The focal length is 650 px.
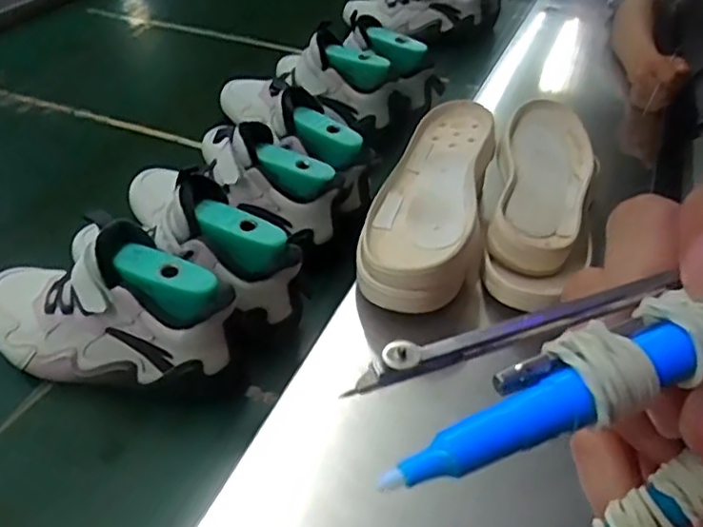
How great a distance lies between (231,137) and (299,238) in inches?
4.24

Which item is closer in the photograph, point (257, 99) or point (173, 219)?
point (173, 219)

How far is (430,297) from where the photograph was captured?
51.6 cm

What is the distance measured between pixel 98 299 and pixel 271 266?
0.13 m

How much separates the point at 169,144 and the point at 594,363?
733 millimetres

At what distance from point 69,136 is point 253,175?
330 mm

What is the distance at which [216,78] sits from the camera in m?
0.91

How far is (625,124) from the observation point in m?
0.84

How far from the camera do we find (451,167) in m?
0.61

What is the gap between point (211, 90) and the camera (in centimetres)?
90.3

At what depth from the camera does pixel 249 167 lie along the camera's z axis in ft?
1.88

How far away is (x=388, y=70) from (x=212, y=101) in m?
0.27

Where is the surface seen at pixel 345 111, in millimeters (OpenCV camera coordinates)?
(-7, -177, 753)

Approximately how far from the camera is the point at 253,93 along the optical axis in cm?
77.3

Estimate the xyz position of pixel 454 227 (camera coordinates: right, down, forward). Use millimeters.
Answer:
(87, -30, 542)

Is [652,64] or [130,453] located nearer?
[130,453]

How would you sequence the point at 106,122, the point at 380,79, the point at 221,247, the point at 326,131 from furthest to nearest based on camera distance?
the point at 106,122 → the point at 380,79 → the point at 326,131 → the point at 221,247

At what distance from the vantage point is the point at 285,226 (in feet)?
1.94

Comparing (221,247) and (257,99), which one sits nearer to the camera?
(221,247)

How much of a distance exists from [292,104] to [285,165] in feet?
0.27

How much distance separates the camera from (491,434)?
0.10 meters

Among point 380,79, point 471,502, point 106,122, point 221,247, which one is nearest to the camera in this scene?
point 471,502

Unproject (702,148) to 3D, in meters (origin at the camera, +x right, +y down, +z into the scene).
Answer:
(0.472, -0.154, 0.869)
